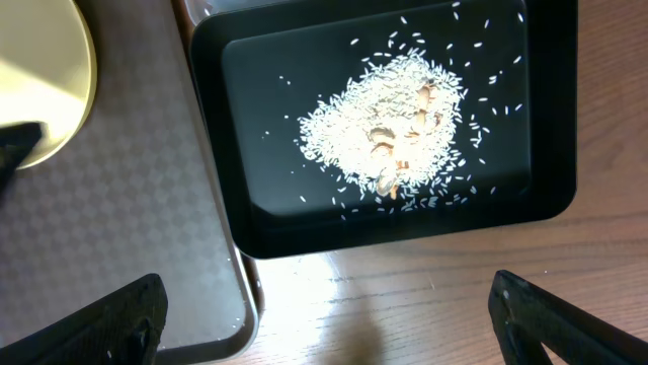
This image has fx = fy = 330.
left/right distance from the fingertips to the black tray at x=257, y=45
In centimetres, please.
Left 5.3 centimetres.
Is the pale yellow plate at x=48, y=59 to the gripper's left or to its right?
Left.
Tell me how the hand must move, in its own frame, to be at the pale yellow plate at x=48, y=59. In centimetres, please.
Left 23.1 centimetres, up 5.1 centimetres, forward 21.8 centimetres.
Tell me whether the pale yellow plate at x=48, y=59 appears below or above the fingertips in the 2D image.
Above.
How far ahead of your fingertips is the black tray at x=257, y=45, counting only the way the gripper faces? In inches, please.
About 8.6 inches.
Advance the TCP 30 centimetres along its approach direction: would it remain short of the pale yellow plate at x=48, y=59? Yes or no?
No.
